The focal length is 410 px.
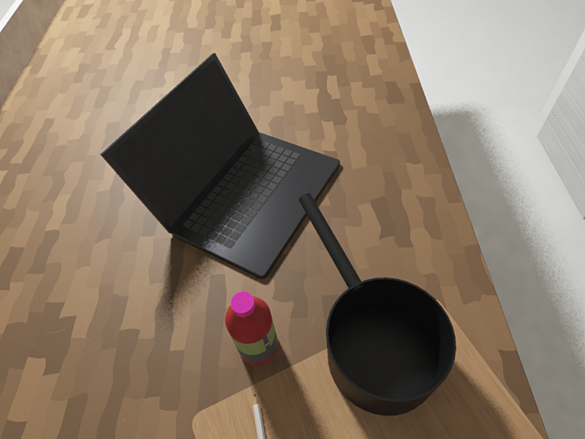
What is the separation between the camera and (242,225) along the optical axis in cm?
77.9

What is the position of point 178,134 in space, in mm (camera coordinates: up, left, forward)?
(158, 211, 771)

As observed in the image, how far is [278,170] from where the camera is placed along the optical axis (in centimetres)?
85.7

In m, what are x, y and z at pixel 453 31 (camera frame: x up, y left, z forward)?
(1.021, -0.877, 2.258)

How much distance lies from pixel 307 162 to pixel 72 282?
19.70 inches

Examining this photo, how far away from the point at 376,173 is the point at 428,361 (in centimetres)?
38.7

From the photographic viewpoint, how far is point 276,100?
101.2 cm

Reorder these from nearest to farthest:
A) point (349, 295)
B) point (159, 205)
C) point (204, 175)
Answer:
point (349, 295) < point (159, 205) < point (204, 175)

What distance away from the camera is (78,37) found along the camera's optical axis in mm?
1248

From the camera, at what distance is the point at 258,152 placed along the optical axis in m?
0.89

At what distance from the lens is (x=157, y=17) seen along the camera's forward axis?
1290mm

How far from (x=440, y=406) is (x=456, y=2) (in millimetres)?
2521

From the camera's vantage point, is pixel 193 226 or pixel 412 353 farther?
pixel 193 226

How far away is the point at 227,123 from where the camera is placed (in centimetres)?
86.0

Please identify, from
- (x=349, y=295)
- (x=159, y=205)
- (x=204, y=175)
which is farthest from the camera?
(x=204, y=175)

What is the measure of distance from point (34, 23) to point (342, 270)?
1226 mm

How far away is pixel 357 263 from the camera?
2.397 feet

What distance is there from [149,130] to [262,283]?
33.2cm

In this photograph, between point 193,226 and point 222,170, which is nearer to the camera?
point 193,226

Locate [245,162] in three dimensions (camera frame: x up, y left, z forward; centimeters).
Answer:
(12.0, 10.0, 87.7)

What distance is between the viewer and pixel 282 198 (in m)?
0.81

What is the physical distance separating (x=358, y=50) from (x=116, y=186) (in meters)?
0.71

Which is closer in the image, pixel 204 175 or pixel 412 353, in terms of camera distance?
pixel 412 353
